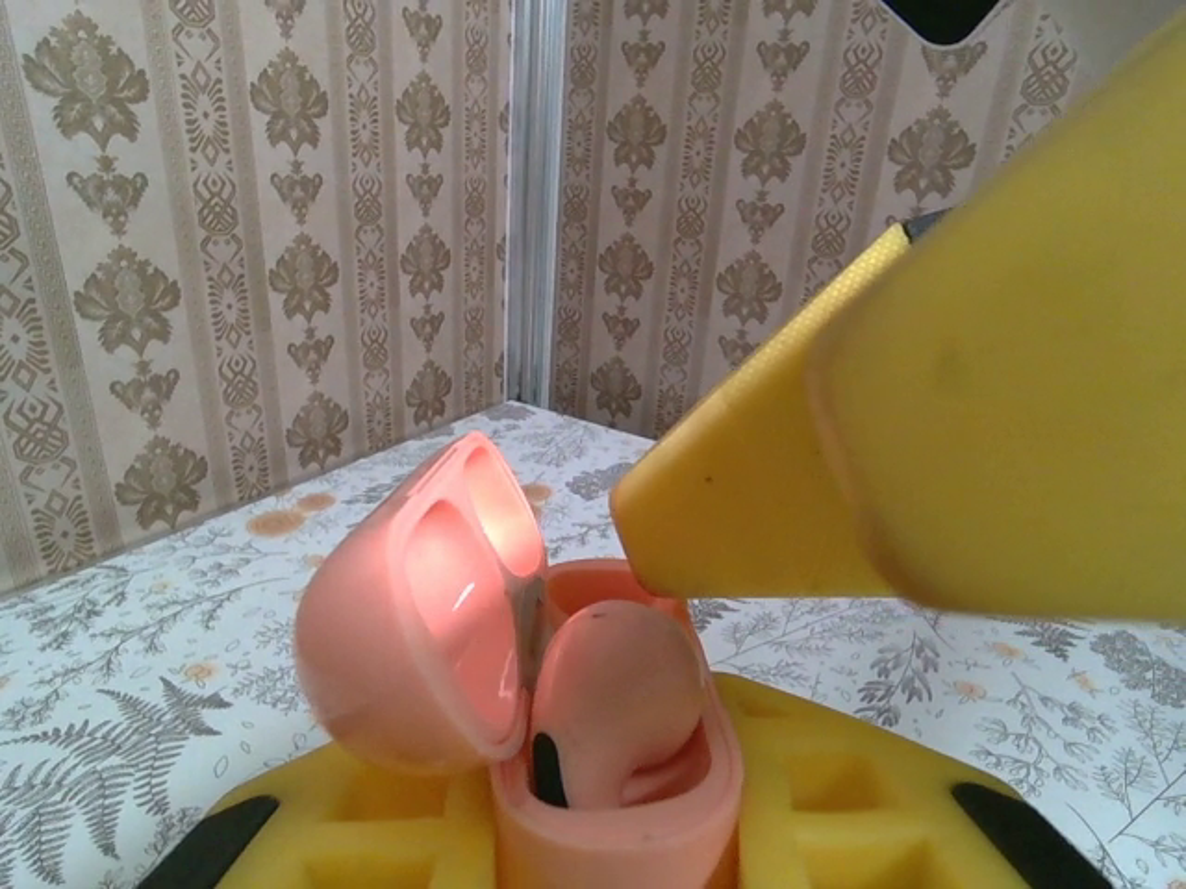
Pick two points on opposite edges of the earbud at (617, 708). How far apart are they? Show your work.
Physical size ≈ 1.4 cm
Endpoints: (541, 683), (694, 734)
Apparent size = √((694 - 541)² + (734 - 683)²) = 161 px
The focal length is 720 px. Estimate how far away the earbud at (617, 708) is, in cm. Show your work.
Depth = focal length × physical size / apparent size = 720 × 1.4 / 161 = 6.3 cm
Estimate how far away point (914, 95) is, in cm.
58.9
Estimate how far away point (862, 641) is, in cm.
45.5
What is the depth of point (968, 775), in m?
0.062
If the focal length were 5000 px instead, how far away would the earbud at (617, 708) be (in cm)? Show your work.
Depth = focal length × physical size / apparent size = 5000 × 1.4 / 161 = 43.5 cm
